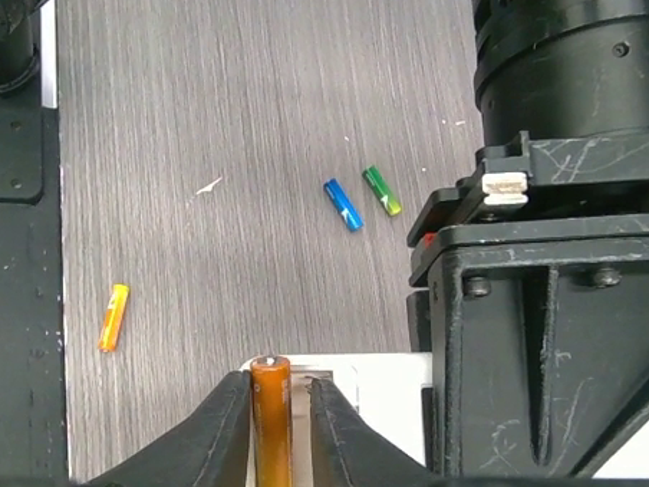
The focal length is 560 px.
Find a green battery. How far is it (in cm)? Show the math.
Position in the image: (388, 198)
Opposite edges: (367, 168), (397, 214)
Size in the image = √((397 - 367)² + (214 - 168)²) = 55 px
Physical size ≈ 4.3 cm
Depth = focal length × physical size / size in the image = 560 × 4.3 / 55 = 43.8 cm
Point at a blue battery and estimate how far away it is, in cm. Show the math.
Position in the image: (342, 203)
Opposite edges: (329, 181), (358, 228)
Size in the image = √((358 - 329)² + (228 - 181)²) = 55 px
Physical size ≈ 4.3 cm
Depth = focal length × physical size / size in the image = 560 × 4.3 / 55 = 43.8 cm
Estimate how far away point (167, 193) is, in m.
0.392
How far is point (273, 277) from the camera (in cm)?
40.5
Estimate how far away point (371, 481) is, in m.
0.077
